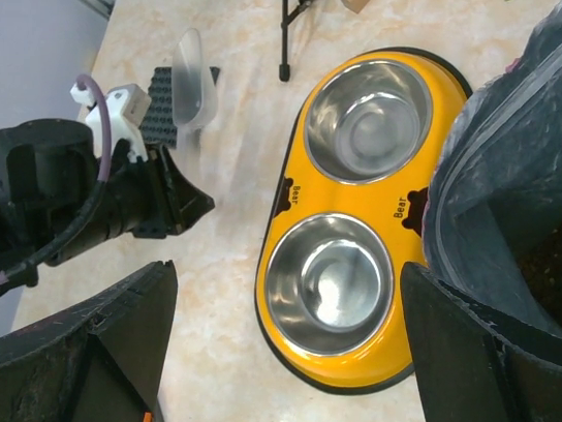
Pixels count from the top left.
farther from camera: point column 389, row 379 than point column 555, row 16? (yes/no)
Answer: Yes.
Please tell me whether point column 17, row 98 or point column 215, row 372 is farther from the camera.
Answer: Point column 17, row 98.
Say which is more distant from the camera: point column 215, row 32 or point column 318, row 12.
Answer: Point column 215, row 32.
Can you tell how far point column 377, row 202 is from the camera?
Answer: About 429 mm.
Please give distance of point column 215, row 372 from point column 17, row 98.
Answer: About 589 mm.
